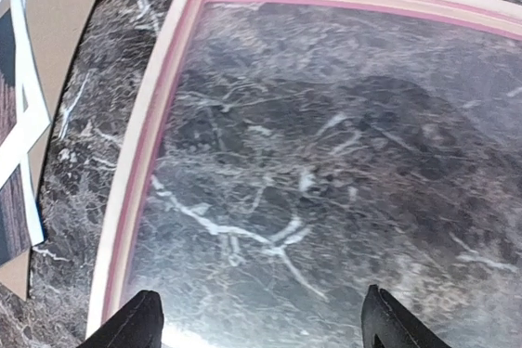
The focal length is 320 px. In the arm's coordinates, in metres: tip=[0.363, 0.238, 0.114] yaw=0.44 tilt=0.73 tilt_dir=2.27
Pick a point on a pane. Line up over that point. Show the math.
Pane: pixel (348, 150)
Spot straight below the gripper: (300, 269)
Offset right in the image ≈ 0.034 m
Offset up in the image ≈ 0.075 m
Image right, in the arm's axes = (cos(yaw), sin(yaw)) = (cos(0.44), sin(0.44)) = (0.905, 0.426)
Image up, in the arm's axes = (-sin(yaw), cos(yaw)) = (-0.426, 0.905)
Move = offset right × image right + offset up × image up = 0.034 × (0.905, 0.426) + 0.075 × (-0.426, 0.905) = (-0.001, 0.082) m
Goal = tip + move = (0.363, 0.238) + (-0.001, 0.082) = (0.362, 0.320) m
Distance to move = √((-0.001)² + 0.082²) = 0.082 m
Lined up before moving (within 0.02 m)? 0.082 ≥ 0.02, so no
